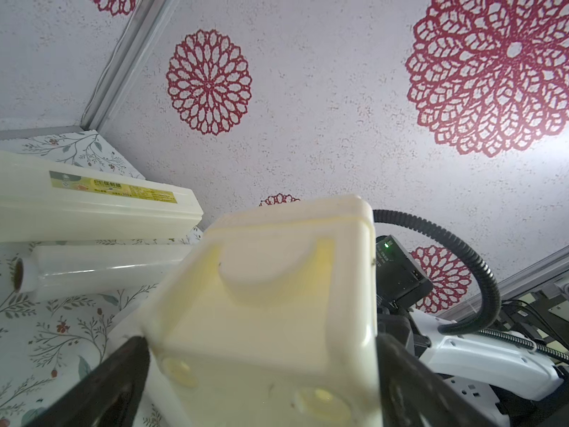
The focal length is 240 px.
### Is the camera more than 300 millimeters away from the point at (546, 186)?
Yep.

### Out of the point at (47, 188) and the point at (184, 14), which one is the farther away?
I'd go with the point at (184, 14).

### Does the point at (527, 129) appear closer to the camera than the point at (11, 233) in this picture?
Nope.

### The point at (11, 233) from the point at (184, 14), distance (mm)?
Around 523 millimeters.

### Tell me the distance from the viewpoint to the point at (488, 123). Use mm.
That's 549 millimeters.

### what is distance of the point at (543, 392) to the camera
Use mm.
It's roughly 331 millimeters from the lens.

